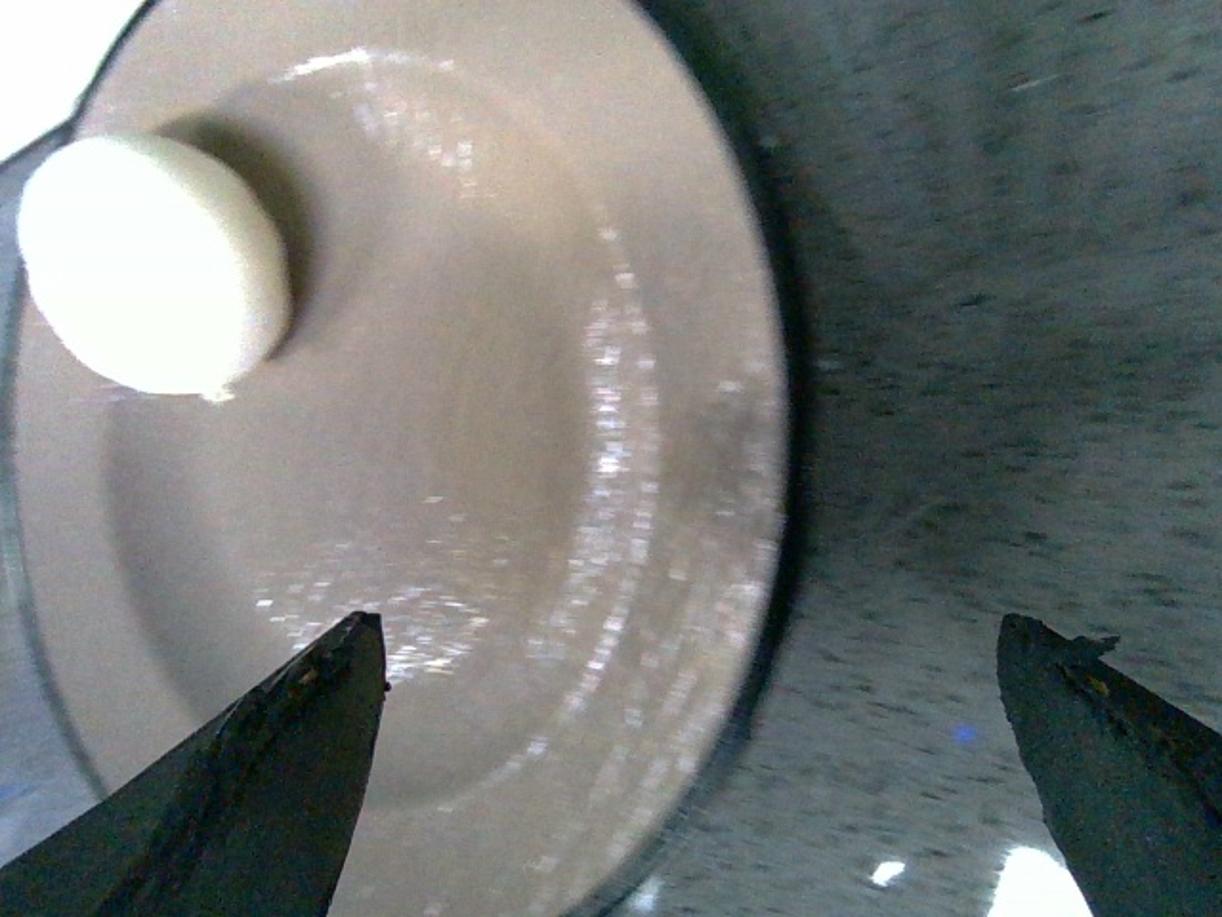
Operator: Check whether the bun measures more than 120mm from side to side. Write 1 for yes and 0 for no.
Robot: 0
